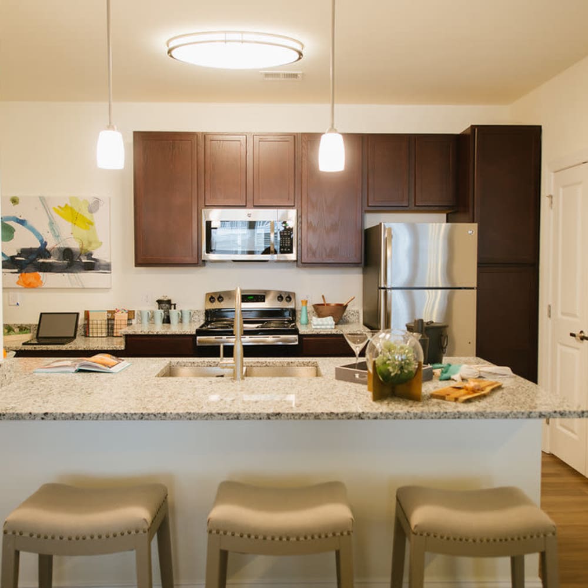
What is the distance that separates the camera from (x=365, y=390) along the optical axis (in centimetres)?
220

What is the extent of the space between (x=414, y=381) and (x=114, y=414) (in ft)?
3.32

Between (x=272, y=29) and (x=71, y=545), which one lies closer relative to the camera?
(x=71, y=545)

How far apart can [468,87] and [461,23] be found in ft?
4.00

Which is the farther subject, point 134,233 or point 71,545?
point 134,233

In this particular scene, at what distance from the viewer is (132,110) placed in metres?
4.71

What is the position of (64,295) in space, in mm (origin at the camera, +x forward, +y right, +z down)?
(4770, -1887, 12)

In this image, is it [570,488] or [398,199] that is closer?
[570,488]

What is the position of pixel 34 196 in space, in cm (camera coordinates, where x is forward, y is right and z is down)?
(468, -210, -79)

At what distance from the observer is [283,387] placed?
2.24 meters

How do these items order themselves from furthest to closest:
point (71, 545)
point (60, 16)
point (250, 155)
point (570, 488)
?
point (250, 155) → point (570, 488) → point (60, 16) → point (71, 545)

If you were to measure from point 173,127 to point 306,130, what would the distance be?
42.8 inches

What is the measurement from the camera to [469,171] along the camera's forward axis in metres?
4.25

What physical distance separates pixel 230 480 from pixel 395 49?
2.68 meters

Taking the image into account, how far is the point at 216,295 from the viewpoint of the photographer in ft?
15.5

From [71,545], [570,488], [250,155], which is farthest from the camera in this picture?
[250,155]

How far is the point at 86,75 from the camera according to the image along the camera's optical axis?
13.1 feet

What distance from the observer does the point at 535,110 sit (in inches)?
170

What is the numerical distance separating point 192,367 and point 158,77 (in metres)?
2.27

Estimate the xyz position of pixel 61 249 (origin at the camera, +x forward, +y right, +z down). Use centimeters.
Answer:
(472, -190, -36)

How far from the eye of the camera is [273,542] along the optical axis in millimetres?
1681

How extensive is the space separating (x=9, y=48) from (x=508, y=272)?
3627 mm

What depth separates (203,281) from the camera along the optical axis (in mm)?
4785
